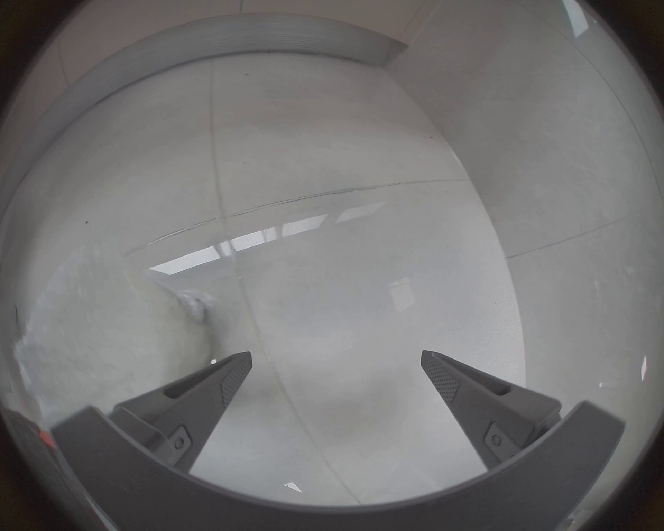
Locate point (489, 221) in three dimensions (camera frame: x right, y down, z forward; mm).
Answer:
(341, -96, 303)

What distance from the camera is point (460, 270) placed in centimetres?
23.6

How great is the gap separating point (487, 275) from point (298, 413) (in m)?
0.357

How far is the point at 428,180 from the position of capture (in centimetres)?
25.7

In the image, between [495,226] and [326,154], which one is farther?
[495,226]

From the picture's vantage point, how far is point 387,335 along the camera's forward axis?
0.179m

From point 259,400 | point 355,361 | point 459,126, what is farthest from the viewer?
point 459,126

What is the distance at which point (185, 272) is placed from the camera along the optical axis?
13.3 centimetres

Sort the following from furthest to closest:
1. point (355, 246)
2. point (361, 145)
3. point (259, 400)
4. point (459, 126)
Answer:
point (459, 126) > point (361, 145) > point (355, 246) > point (259, 400)

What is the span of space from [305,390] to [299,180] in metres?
0.213

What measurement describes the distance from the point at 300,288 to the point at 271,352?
6.3 centimetres

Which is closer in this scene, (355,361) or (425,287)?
(355,361)

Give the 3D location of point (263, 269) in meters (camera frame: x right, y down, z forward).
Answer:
(-0.062, 0.003, 0.156)

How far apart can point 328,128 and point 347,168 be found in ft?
0.262

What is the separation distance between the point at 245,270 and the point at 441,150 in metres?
0.423

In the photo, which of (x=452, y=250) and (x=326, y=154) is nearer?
(x=326, y=154)

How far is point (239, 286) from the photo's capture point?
14.7 centimetres

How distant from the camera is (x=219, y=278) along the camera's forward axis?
142 mm

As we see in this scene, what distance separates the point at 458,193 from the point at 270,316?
369 mm

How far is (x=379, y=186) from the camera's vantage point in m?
0.219

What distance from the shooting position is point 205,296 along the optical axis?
0.444ft

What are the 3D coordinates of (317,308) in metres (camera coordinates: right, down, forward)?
(-0.013, 0.039, 0.163)

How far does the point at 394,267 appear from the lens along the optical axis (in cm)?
19.8
